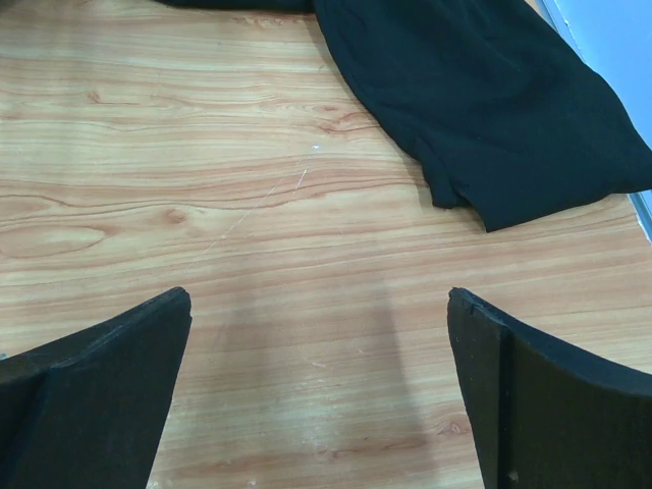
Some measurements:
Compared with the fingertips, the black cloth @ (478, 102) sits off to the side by 9.0cm to the right.
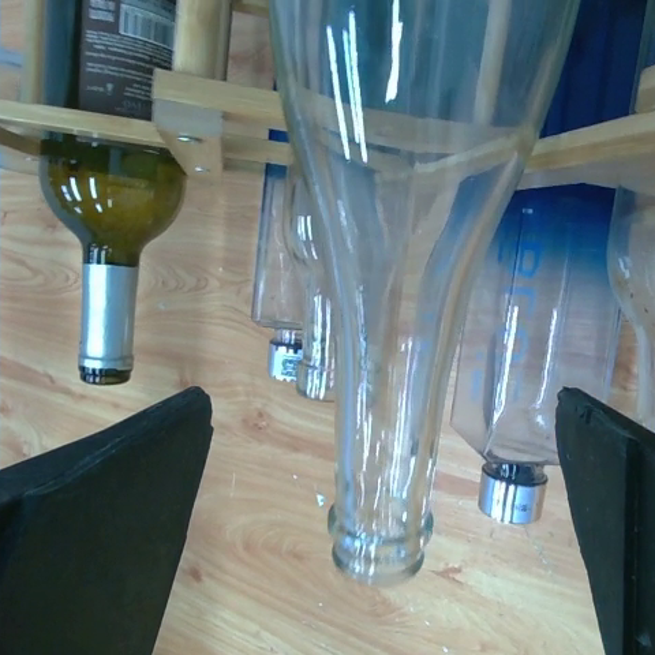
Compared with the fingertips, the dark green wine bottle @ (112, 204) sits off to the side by 14.9cm to the left.
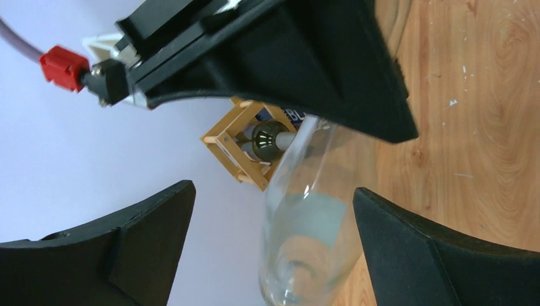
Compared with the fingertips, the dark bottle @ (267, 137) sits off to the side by 1.5cm to the left.
